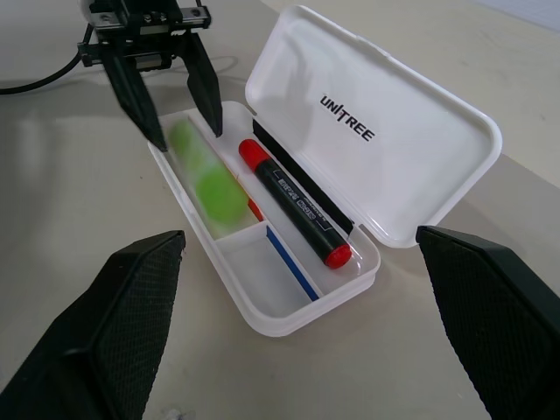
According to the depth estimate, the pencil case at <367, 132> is 218 millimeters from the camera.
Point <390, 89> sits 205 millimeters from the camera.
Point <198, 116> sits 292 millimeters from the camera.
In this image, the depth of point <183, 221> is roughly 234 millimeters.
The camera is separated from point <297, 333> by 184 millimeters.
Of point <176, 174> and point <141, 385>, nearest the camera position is point <141, 385>.
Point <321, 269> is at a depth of 211 millimeters.
